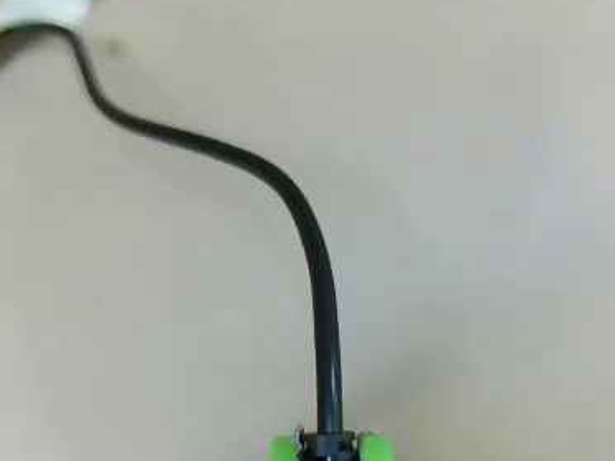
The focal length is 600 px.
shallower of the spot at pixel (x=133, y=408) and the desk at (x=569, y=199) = The desk at (x=569, y=199).
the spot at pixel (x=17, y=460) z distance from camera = 310 mm.
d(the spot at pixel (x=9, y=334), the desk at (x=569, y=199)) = 309 mm.
